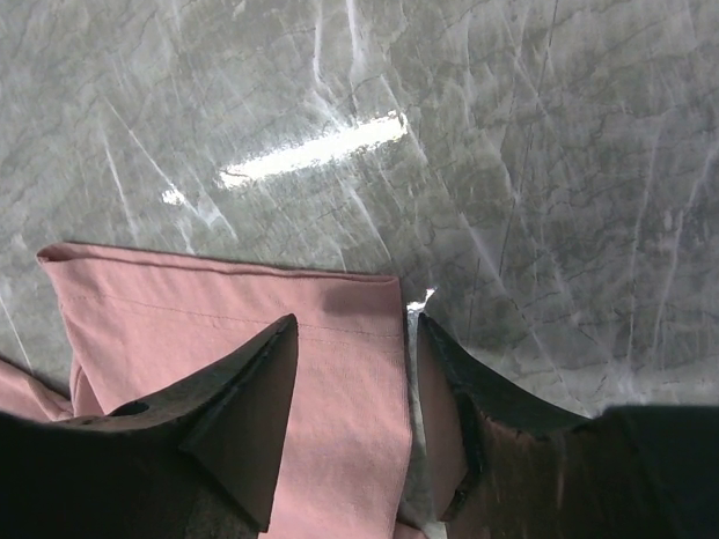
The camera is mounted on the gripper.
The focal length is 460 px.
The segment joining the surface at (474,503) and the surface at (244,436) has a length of 4.7cm.
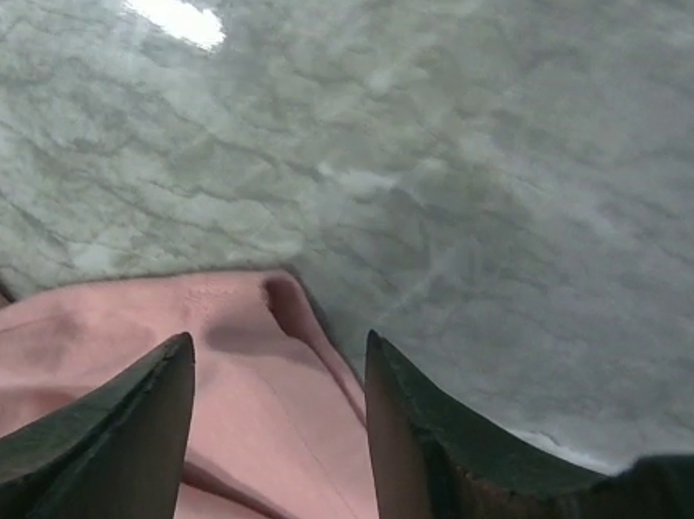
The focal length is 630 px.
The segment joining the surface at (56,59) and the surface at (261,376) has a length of 9.3cm.
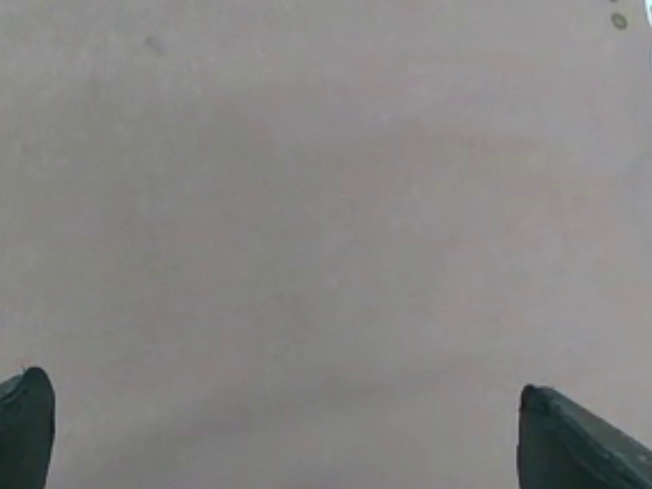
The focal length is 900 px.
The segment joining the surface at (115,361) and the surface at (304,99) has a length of 10.9cm.
